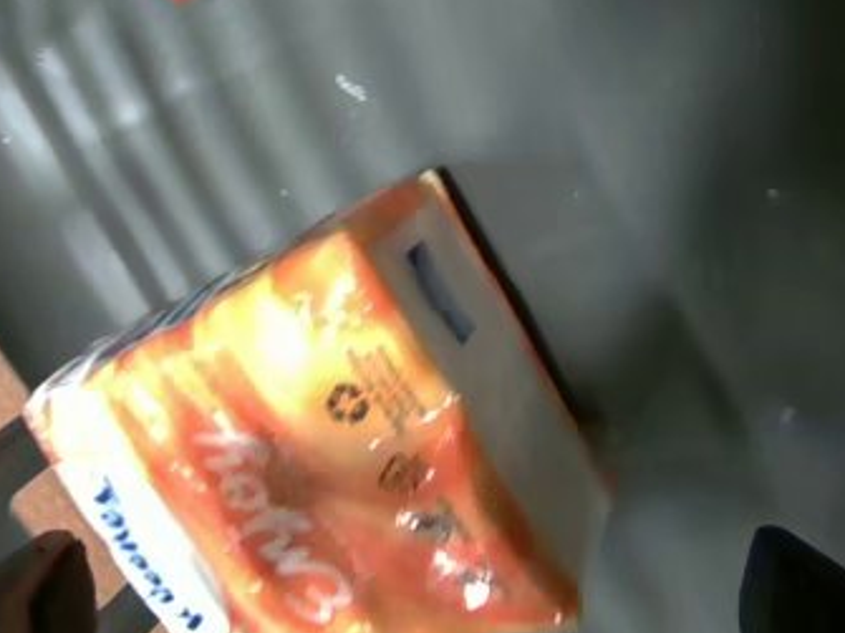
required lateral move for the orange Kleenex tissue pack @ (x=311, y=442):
left
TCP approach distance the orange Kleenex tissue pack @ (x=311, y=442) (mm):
8
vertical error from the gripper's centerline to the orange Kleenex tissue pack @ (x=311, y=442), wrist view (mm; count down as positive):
-12
